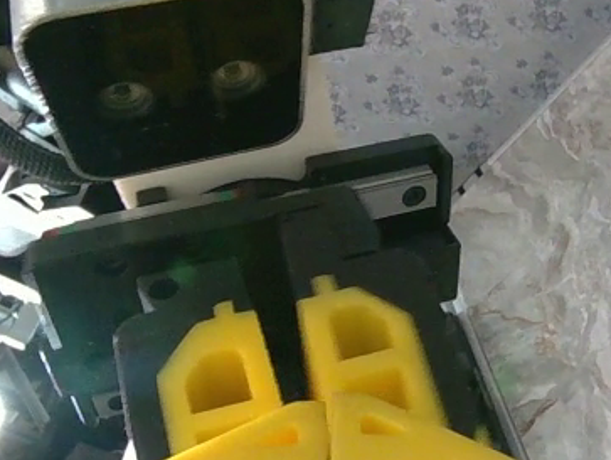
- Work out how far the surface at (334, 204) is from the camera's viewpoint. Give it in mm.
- 131 mm
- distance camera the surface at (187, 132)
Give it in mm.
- 107 mm
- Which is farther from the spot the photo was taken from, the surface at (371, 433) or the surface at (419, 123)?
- the surface at (419, 123)
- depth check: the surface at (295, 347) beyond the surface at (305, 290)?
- yes
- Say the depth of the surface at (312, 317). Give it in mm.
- 111 mm
